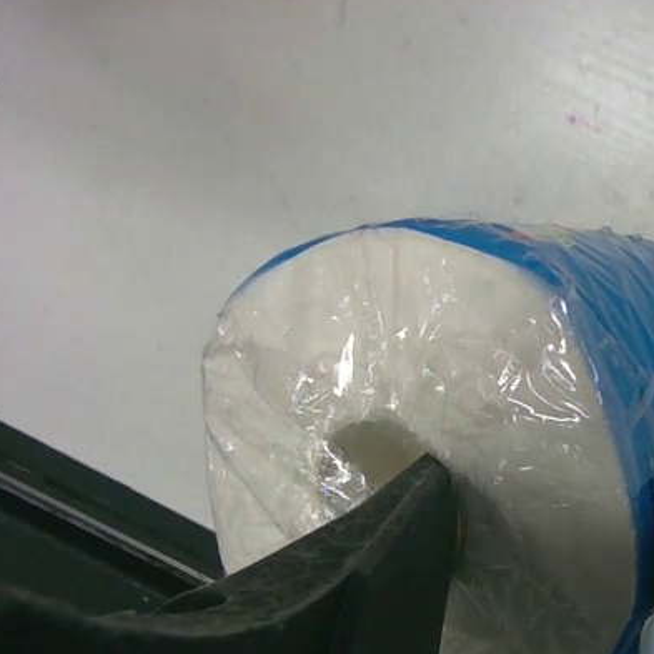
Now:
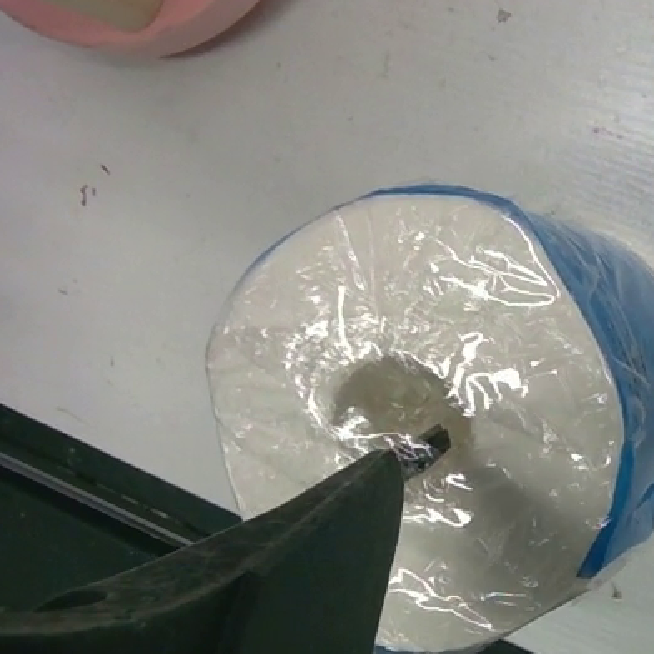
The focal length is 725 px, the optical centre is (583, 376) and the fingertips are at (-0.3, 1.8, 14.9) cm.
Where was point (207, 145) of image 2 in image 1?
[120, 71]
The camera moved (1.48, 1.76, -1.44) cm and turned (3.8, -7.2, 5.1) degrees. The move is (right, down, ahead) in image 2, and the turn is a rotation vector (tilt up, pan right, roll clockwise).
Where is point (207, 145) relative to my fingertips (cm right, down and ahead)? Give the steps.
Same point in image 1: (120, 71)
Lens distortion: small
Without the rotation = (120, 71) rotated by (-3.8, 7.2, -5.1) degrees = (227, 179)
Parallax in y = 179 − 145 = 34 px
Pixels from centre = 179 − 376 = -197 px
Depth = (focal length × move down − pixels from centre × move ahead) ÷ parallax = (725 × 1.76 − (-197) × (-1.44)) ÷ 34 = (1276 − 283.68) ÷ 34 = 992.32 ÷ 34 = 29.2 cm
Right of the camera ≈ -15.3 cm
Down from the camera ≈ -9.5 cm
From the fingertips = (right, down, depth) − fingertips = (-15.3, -9.5, 29.2) − (-0.3, 1.8, 14.9) = (-15.0, -11.3, 14.3) cm
Is that point where the fingertips would close? no
